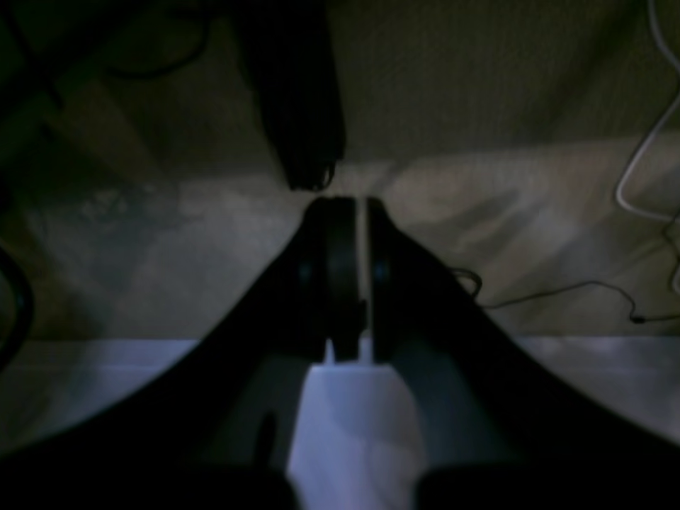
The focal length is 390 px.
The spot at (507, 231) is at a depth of 78.4 centimetres.
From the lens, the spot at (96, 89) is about 65.1 centimetres away.
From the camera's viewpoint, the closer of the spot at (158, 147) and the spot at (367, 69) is the spot at (367, 69).
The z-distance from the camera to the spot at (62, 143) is 73.6 centimetres.
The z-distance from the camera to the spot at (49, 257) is 97.7 centimetres.
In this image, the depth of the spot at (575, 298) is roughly 91.6 centimetres.
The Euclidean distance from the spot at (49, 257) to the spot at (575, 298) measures 128.6 centimetres.
